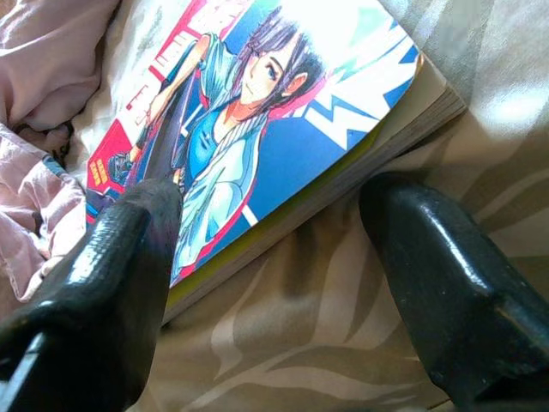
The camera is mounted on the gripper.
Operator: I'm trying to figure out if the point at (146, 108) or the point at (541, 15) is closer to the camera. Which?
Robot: point at (541, 15)
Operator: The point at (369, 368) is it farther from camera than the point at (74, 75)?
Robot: No
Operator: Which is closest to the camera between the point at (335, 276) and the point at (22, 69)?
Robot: point at (335, 276)
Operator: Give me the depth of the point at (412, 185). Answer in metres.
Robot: 0.082
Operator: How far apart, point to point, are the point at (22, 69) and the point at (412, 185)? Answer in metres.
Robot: 0.311
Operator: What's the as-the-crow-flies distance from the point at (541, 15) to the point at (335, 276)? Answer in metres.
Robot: 0.074
